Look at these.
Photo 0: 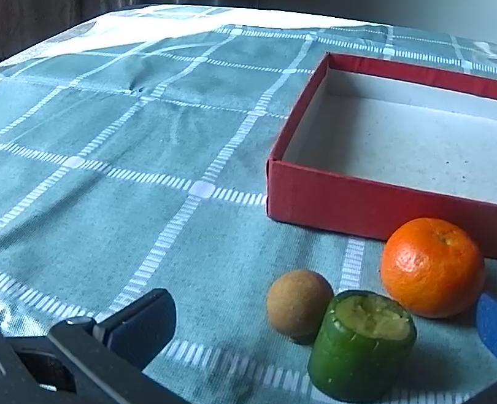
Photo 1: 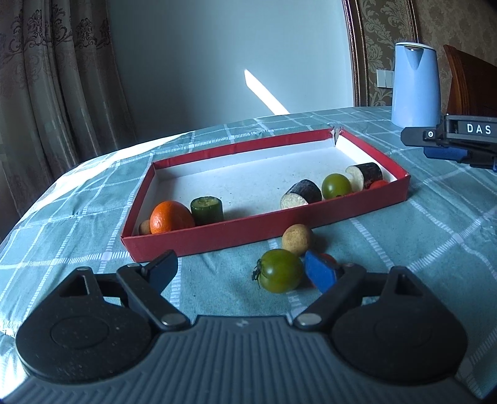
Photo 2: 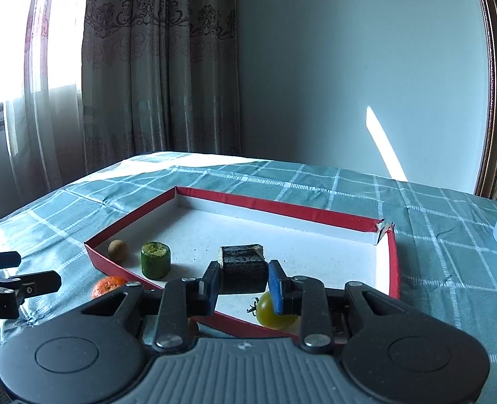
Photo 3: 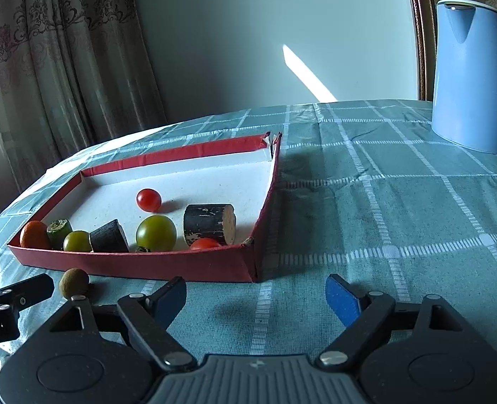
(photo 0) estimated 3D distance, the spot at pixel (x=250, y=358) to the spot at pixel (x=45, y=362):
9 cm.
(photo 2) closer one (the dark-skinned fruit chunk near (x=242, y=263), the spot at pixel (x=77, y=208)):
The dark-skinned fruit chunk near (x=242, y=263).
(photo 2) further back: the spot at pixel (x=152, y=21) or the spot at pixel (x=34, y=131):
The spot at pixel (x=152, y=21).
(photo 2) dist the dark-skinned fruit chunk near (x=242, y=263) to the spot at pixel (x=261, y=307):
8 cm.
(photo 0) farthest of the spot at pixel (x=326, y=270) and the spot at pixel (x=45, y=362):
The spot at pixel (x=326, y=270).
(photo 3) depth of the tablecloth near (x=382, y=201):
21 cm.
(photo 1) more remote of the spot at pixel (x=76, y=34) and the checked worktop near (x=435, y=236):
The spot at pixel (x=76, y=34).
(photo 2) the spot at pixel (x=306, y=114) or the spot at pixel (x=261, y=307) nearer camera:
The spot at pixel (x=261, y=307).
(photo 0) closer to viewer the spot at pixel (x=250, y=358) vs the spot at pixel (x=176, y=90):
The spot at pixel (x=250, y=358).
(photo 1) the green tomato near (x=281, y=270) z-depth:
14 cm.
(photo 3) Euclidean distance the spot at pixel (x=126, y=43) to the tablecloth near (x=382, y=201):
133 cm.
